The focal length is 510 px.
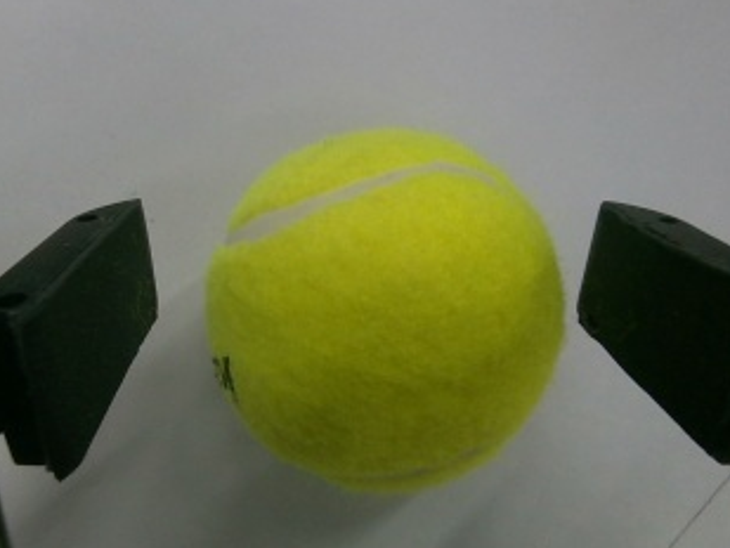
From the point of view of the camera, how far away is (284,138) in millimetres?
138

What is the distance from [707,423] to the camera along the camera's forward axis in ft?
0.244

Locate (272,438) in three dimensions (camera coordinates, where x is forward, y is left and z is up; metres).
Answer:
(0.070, 0.013, -0.023)

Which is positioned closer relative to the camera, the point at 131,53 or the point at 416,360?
the point at 416,360

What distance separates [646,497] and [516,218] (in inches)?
4.25

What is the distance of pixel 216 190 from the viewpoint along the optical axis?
130 mm

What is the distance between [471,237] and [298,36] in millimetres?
103

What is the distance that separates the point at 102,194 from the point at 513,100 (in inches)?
4.75

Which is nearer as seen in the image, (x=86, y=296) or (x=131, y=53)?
(x=86, y=296)

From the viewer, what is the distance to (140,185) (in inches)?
4.97

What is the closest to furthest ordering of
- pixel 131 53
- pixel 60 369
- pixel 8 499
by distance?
pixel 60 369, pixel 8 499, pixel 131 53

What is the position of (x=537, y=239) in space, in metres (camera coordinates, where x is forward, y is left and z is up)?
(0.070, -0.023, 0.005)

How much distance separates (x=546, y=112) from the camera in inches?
6.33

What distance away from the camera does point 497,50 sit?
162 mm

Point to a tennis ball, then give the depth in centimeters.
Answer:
(386, 308), 6.9 centimeters

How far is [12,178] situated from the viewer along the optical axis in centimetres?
12.0

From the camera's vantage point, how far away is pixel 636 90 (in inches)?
6.75

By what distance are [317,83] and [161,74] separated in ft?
0.139
